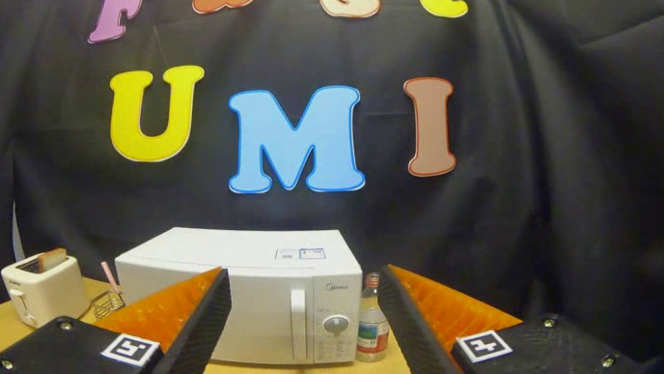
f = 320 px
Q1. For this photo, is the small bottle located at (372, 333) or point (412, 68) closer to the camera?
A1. small bottle located at (372, 333)

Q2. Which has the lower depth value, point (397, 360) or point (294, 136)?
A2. point (397, 360)

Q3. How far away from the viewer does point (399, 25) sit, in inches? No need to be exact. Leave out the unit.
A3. 30

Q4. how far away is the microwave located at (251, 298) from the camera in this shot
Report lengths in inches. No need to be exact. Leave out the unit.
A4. 17

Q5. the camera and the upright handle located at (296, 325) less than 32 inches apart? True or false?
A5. True.

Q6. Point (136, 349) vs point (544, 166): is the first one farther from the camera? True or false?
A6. False.

